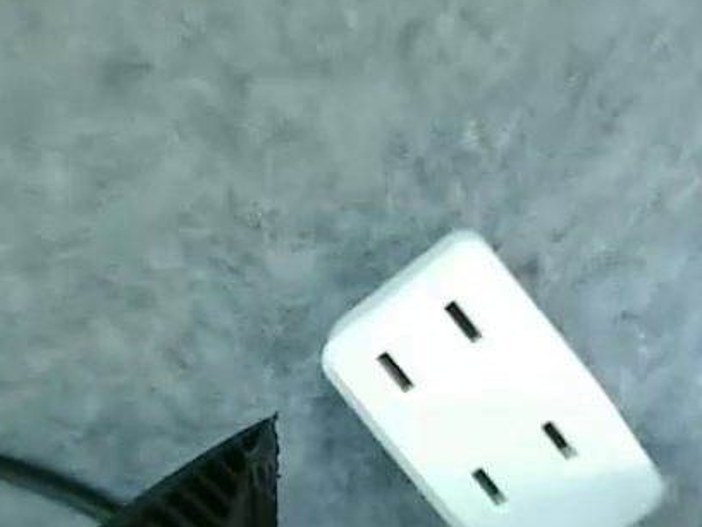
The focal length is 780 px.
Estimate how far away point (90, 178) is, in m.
0.138
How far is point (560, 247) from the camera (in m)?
0.127
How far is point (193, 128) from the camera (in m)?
0.134
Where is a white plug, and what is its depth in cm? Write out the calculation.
Pixel: (448, 362)
Opposite edges: (424, 492), (581, 365)
Size in the image = sqrt((581 - 424)**2 + (492 - 365)**2) = 202 px
Real size ~ 3.0 cm
Distance = focal length * real size / size in the image = 780 * 3.0 / 202 = 11.6 cm
